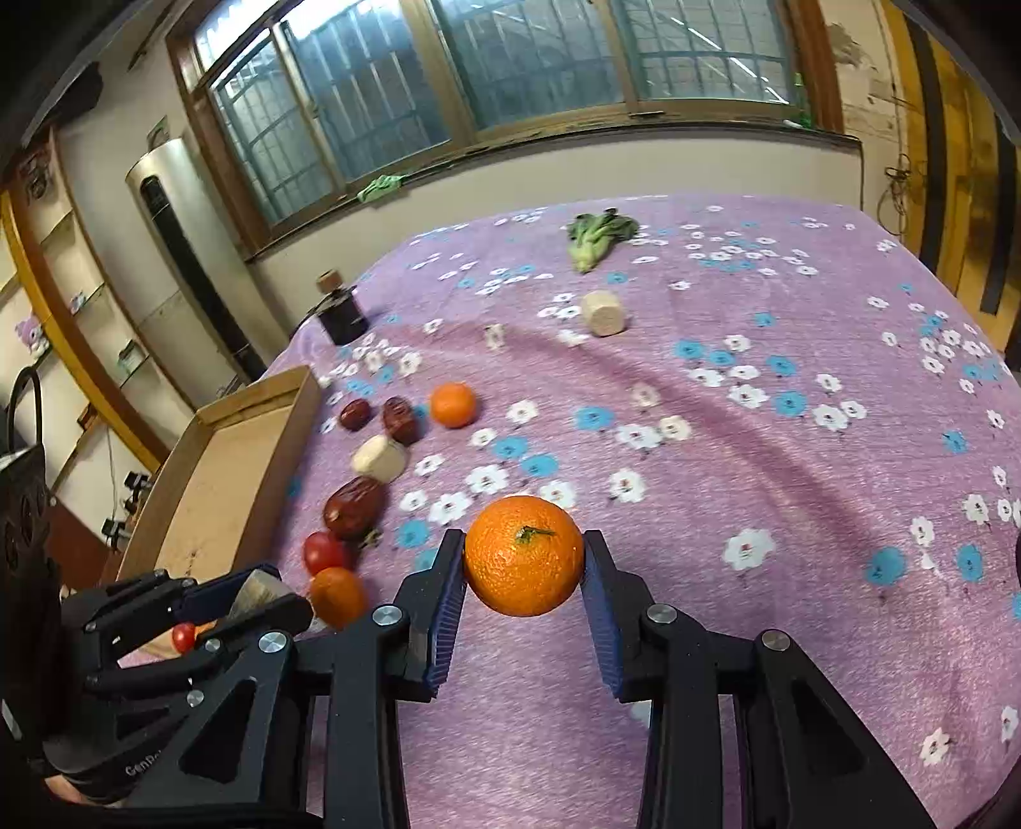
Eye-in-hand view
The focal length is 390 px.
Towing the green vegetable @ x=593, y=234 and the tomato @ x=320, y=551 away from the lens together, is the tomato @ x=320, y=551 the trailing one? Yes.
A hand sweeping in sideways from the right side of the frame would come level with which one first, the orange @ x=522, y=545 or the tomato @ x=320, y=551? The orange.
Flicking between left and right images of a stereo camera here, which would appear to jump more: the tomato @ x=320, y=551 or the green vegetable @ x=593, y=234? The tomato.
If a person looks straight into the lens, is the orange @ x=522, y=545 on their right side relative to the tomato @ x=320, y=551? No.
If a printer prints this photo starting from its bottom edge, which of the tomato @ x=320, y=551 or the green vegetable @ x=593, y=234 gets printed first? The tomato.
